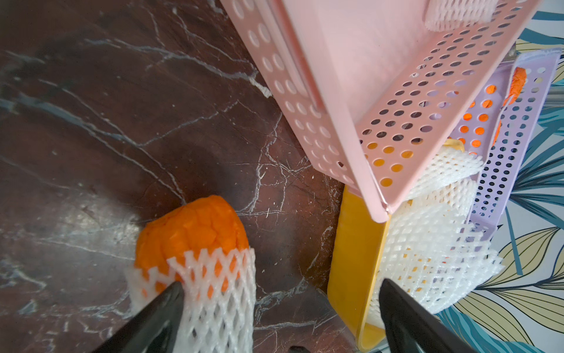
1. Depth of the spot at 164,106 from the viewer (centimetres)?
about 12.1 cm
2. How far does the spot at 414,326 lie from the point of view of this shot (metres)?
about 0.071 m
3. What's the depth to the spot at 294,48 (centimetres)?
about 7.7 cm
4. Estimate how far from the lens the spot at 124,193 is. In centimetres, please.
about 12.1 cm
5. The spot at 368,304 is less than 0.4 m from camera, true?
yes
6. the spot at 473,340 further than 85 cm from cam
no
